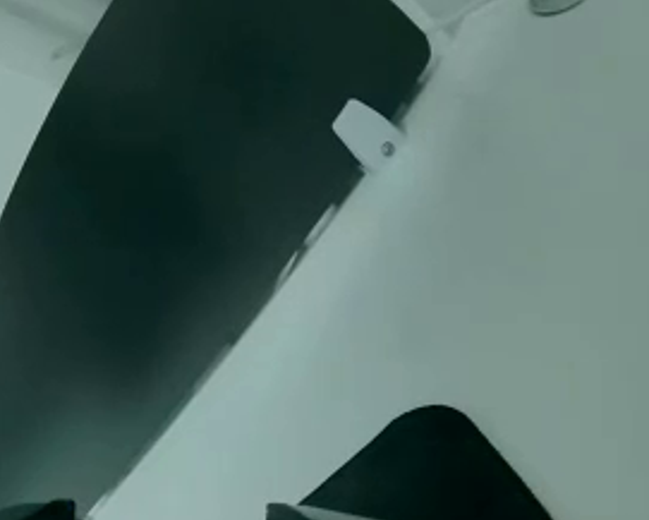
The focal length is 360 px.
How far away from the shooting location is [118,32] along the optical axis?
0.229m

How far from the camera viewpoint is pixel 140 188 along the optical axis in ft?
0.871

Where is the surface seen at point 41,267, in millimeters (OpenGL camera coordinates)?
(-232, 1, -241)

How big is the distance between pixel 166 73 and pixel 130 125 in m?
0.050

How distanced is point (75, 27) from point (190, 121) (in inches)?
5.99

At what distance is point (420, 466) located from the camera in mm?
158

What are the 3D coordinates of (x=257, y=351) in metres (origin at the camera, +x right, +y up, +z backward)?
(-0.058, -0.083, -0.327)

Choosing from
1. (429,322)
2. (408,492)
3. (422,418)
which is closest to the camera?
(408,492)

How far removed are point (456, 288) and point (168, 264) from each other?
0.717 ft

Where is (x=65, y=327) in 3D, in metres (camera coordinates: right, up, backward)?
(-0.227, -0.057, -0.263)

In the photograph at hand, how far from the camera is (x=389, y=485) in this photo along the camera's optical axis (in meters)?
0.160

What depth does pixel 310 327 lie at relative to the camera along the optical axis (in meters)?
0.292

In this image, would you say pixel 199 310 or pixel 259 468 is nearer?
pixel 259 468

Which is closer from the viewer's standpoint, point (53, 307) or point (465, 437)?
point (465, 437)

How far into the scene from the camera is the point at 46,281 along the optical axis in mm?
246

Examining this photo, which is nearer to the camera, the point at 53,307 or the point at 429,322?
the point at 429,322

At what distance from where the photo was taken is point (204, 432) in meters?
0.306

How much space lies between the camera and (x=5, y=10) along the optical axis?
0.712 ft

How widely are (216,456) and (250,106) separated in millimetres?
294

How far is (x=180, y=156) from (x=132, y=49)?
0.305 feet

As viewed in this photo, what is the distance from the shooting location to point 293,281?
351mm

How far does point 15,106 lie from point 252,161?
0.962ft

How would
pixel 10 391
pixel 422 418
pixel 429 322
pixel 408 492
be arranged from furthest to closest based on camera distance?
pixel 10 391, pixel 429 322, pixel 422 418, pixel 408 492
